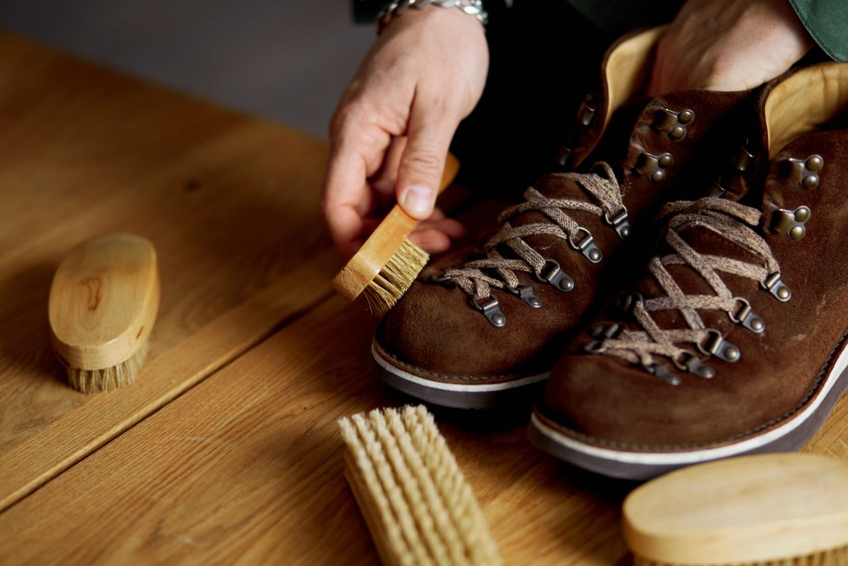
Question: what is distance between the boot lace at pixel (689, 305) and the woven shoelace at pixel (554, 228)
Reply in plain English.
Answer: The woven shoelace at pixel (554, 228) lies at a distance from the boot lace at pixel (689, 305) of about 0.096 meters.

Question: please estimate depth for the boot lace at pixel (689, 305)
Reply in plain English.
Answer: The distance between the lens and the boot lace at pixel (689, 305) is 0.646 meters.

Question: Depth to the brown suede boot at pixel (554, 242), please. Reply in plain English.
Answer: The camera depth at the brown suede boot at pixel (554, 242) is 0.702 meters.

